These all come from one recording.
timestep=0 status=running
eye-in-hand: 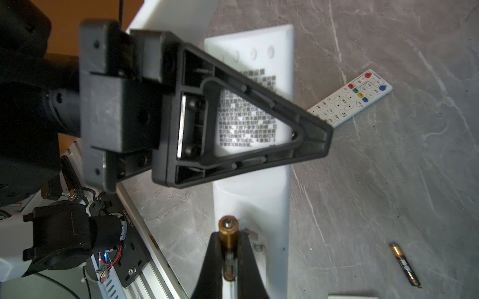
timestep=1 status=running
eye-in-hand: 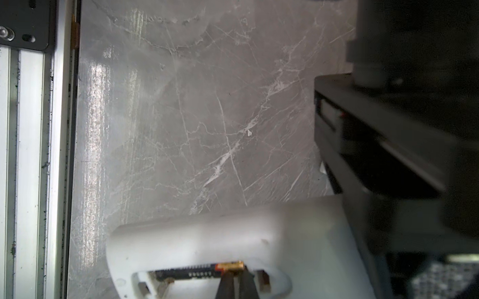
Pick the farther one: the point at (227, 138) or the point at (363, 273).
the point at (227, 138)

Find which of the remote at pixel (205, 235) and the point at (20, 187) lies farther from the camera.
the point at (20, 187)

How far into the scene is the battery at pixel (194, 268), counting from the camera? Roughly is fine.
approximately 10 centimeters

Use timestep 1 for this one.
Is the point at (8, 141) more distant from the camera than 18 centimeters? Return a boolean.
true

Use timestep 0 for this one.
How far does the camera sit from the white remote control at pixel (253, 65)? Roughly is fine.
approximately 8 centimeters

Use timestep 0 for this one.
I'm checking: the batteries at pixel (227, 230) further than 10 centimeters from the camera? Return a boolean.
false

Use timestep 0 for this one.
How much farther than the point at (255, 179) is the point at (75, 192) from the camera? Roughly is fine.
approximately 32 centimeters

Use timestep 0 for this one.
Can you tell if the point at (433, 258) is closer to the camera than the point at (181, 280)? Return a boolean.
true

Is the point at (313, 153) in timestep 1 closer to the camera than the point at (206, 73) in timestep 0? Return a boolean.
false

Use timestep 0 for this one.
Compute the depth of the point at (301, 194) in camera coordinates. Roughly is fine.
approximately 28 centimeters

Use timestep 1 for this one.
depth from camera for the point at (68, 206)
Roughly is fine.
approximately 26 centimeters

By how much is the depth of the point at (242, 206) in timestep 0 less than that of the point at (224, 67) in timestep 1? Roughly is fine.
18 centimeters

